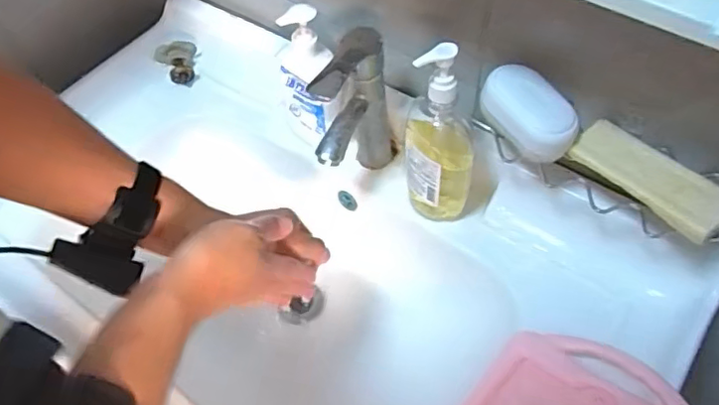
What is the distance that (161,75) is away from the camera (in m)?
0.823

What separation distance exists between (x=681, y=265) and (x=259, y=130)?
0.522 meters

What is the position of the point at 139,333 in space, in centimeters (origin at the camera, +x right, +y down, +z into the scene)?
(-13.7, 8.1, 35.9)

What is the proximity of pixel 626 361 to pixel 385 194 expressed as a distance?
1.042ft

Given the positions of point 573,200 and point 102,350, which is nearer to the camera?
point 102,350

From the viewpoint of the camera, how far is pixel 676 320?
0.568 m

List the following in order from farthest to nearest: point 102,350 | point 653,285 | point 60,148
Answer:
point 653,285 → point 60,148 → point 102,350

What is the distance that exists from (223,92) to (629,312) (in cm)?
58.3

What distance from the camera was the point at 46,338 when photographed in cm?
33.4

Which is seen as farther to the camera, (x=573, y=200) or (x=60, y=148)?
(x=573, y=200)

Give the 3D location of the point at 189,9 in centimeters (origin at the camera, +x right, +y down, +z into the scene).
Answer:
(-25.2, -28.6, 85.7)

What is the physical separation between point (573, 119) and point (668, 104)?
0.083 m

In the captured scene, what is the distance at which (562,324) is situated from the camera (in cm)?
62.7

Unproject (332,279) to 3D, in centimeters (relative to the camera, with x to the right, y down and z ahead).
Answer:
(-3.6, 10.2, 76.9)

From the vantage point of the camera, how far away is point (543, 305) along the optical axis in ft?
2.092

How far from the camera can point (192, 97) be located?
819 millimetres

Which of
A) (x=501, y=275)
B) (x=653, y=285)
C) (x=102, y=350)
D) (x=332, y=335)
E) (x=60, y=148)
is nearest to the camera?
(x=102, y=350)

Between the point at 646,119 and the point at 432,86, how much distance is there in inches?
7.68

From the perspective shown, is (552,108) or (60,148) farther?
(552,108)

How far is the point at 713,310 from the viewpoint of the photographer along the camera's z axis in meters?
0.550

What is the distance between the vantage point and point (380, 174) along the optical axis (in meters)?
0.713

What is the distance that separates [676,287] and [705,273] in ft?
0.095

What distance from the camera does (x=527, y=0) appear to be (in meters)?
0.548
